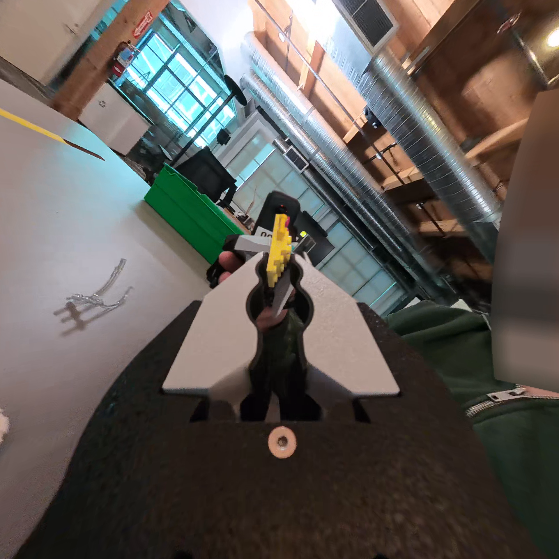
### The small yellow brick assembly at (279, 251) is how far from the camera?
14 cm or so.

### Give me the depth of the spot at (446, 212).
The spot at (446, 212) sits about 422 cm away.

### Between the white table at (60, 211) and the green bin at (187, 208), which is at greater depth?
The green bin.

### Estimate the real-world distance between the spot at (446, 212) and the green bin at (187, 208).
About 498 cm apart.

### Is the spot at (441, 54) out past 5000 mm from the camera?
No

